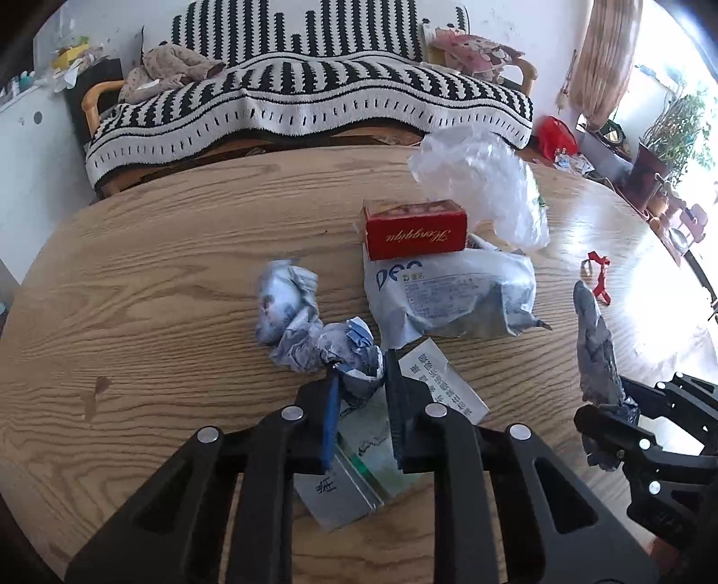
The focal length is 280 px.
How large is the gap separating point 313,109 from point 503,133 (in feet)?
2.268

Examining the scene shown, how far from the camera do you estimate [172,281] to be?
182 millimetres

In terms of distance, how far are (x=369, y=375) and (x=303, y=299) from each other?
0.164ft

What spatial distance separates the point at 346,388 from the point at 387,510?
7.4 cm

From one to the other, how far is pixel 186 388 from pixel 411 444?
13.9 centimetres

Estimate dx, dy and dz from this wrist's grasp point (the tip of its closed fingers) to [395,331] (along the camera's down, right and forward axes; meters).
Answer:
(-0.014, 0.019, 0.012)

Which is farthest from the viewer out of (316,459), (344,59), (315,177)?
(344,59)

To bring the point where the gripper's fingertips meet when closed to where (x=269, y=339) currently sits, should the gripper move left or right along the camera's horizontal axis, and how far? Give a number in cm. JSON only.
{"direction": "left", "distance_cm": 4.6}

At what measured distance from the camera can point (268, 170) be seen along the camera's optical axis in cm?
27.8

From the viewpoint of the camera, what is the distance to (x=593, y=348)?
0.099 m

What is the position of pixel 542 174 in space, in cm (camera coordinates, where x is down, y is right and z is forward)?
(-19.2, 29.8, 34.8)

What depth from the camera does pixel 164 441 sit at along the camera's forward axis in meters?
0.114

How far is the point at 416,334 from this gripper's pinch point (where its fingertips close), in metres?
0.036

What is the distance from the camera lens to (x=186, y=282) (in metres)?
0.182

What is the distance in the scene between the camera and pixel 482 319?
0.145 meters

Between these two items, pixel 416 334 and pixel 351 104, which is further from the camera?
pixel 351 104

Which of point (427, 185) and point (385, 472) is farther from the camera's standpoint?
point (427, 185)

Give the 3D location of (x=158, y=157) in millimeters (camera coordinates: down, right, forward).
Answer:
(-408, -611, 594)

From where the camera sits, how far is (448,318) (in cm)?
14.3

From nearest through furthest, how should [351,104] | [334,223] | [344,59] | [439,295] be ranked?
[439,295] < [334,223] < [351,104] < [344,59]

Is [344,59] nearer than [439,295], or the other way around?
[439,295]

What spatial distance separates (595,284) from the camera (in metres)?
0.210

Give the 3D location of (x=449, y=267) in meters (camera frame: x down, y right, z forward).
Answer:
(-0.013, 0.049, 0.144)

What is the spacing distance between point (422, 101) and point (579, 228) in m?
0.659

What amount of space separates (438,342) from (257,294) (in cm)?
12.4

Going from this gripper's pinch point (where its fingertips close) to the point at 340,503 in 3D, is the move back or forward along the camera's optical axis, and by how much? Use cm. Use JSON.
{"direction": "back", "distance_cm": 3.3}

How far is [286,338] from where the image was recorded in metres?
0.124
